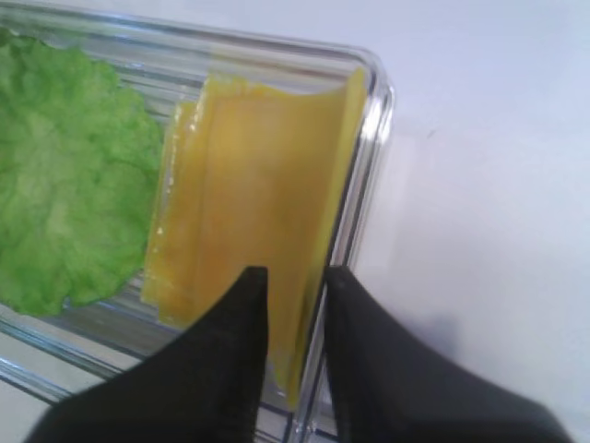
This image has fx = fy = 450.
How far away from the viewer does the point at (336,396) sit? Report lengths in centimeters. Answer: 10.1
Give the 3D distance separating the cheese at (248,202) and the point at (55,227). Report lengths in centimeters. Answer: 9.7
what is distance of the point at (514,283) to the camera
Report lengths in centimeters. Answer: 17.3
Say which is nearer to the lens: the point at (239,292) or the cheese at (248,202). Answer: point at (239,292)
